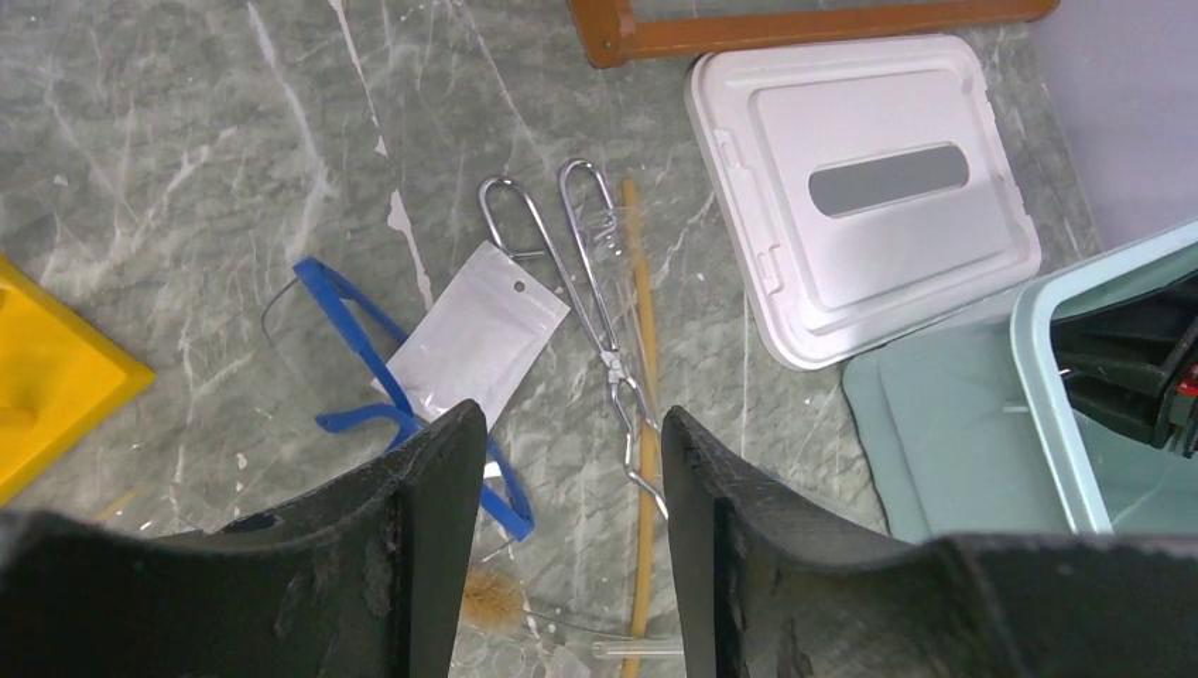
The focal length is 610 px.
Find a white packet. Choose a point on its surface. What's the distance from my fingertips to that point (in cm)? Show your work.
Where the fingertips would meet: at (572, 414), depth ≈ 14.9 cm
White packet: at (468, 353), depth ≈ 30.5 cm
Ahead = object depth - fingertip depth = 30.5 - 14.9 = 15.6 cm
Right of the fingertips ≈ -5.8 cm
Down from the fingertips ≈ -1.2 cm
Straight-line distance = sqrt(ahead^2 + right^2 + down^2) = sqrt(15.6^2 + (-5.8)^2 + (-1.2)^2) = 16.7 cm
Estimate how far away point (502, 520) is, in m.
0.290
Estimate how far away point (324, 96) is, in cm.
30.3
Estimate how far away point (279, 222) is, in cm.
28.7
